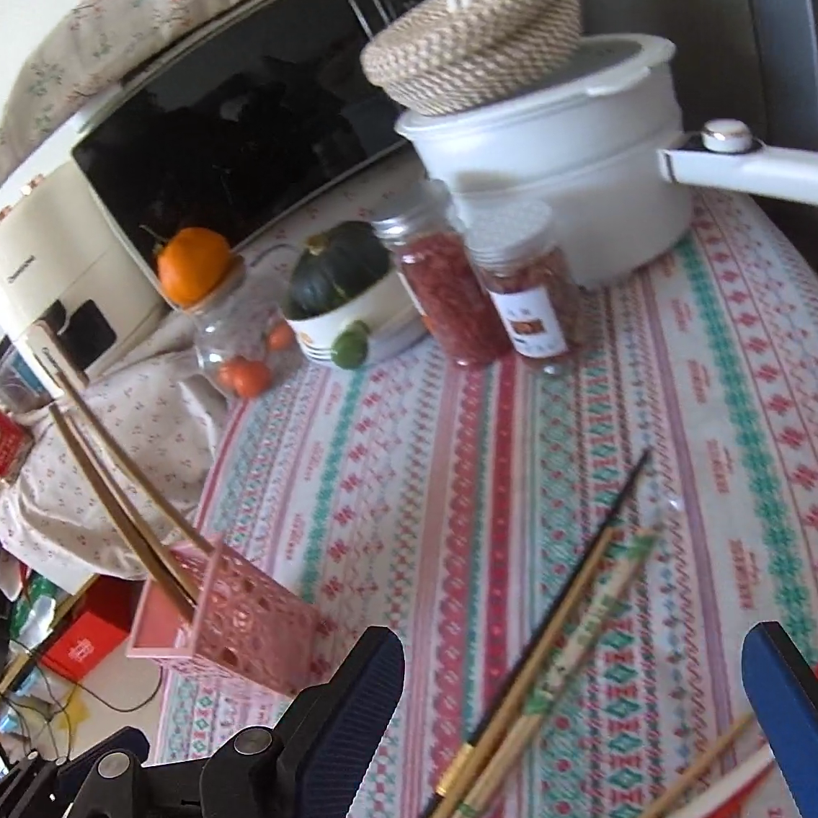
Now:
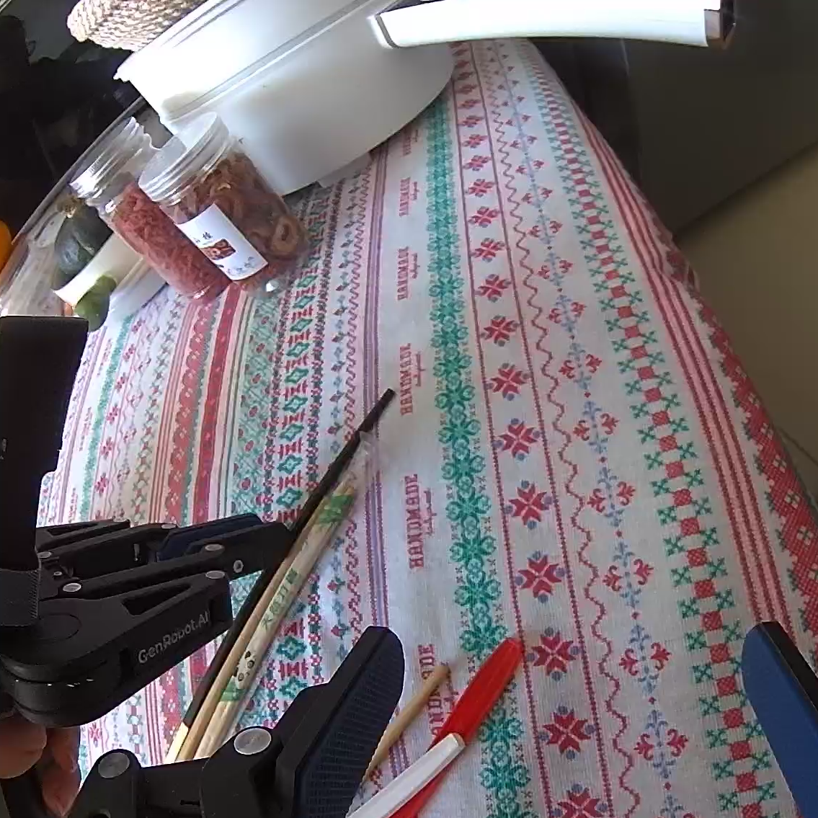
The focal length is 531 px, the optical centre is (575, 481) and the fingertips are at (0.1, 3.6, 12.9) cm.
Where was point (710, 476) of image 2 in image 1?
out of view
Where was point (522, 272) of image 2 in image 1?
[800, 395]
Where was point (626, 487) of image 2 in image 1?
out of view
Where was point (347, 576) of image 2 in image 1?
[682, 615]
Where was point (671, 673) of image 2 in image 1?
out of view
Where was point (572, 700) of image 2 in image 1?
out of view
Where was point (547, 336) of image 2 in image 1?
out of view
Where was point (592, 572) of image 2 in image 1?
out of view
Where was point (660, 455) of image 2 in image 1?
out of view
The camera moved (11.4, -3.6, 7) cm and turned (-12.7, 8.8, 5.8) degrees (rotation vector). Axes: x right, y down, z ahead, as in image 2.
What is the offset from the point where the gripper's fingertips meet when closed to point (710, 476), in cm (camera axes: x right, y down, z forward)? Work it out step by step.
In image 1: out of view, so can't triangulate
Depth ≈ 19.2 cm
Right of the camera = (x − centre x) × depth ÷ focal length = (710 − 575) × 19.2 ÷ 531 = 4.9 cm
Down from the camera = (y − centre y) × depth ÷ focal length = (476 − 481) × 19.2 ÷ 531 = -0.2 cm
Offset = (right, down, depth) − fingertips = (4.9, -0.2, 19.2) − (0.1, 3.6, 12.9) = (4.8, -3.8, 6.3) cm
Between the fingers? no
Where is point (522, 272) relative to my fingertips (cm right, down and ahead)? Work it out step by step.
In image 1: (800, 395)
Lens distortion: too large to triangulate
Depth ≈ 25.0 cm
Right of the camera ≈ -2.6 cm
Down from the camera ≈ -10.4 cm
Offset = (right, down, depth) − fingertips = (-2.6, -10.4, 25.0) − (0.1, 3.6, 12.9) = (-2.7, -14.0, 12.1) cm
Between the fingers? no
